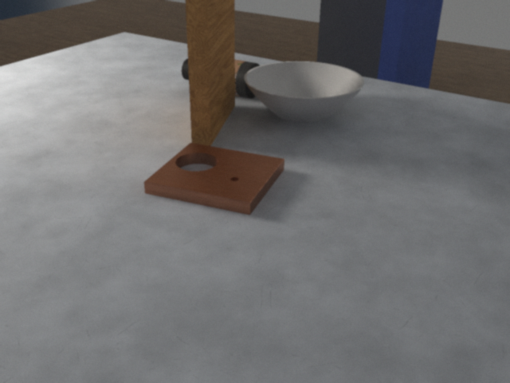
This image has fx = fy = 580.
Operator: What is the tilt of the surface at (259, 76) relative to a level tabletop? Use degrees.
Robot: Approximately 55 deg.
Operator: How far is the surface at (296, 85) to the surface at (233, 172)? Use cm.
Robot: Approximately 26 cm.
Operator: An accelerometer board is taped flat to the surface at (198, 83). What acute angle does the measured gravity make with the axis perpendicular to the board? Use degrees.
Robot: Approximately 90 deg.
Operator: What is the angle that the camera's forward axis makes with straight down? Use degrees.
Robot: Approximately 61 deg.
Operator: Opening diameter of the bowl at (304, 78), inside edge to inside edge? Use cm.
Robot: Approximately 14 cm.
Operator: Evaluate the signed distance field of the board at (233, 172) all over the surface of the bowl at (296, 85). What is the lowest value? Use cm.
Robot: Approximately 10 cm.
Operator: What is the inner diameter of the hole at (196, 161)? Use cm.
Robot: Approximately 4 cm.
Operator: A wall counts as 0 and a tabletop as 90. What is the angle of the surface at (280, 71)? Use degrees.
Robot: Approximately 36 deg.
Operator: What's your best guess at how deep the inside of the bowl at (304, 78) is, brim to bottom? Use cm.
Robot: Approximately 4 cm.
